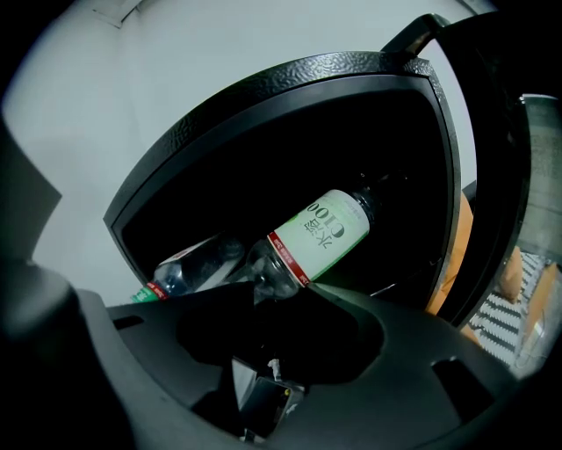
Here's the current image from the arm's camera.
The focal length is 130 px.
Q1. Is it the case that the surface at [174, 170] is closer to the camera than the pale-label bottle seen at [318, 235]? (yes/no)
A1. Yes.

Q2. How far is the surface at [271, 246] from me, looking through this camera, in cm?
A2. 11.4 centimetres.

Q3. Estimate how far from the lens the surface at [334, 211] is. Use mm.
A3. 111 millimetres.

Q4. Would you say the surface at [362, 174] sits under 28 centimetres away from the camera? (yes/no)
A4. Yes.

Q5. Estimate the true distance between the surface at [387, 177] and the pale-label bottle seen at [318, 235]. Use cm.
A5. 9.2 centimetres.

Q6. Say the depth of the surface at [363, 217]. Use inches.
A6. 4.2 inches.

